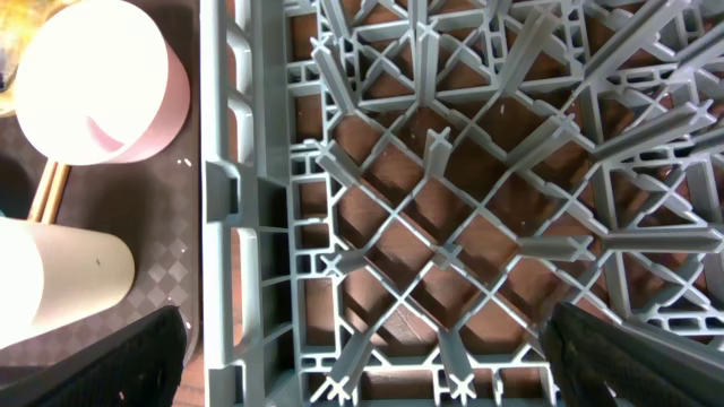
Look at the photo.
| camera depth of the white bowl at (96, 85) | 29.6 cm |
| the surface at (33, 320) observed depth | 19.8 cm |
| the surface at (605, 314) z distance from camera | 21.8 cm |
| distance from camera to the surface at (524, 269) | 23.8 cm |
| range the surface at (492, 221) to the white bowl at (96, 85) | 32.2 cm |
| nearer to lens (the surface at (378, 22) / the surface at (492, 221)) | the surface at (492, 221) |
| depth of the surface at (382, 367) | 23.1 cm |
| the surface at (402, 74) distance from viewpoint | 26.0 cm |
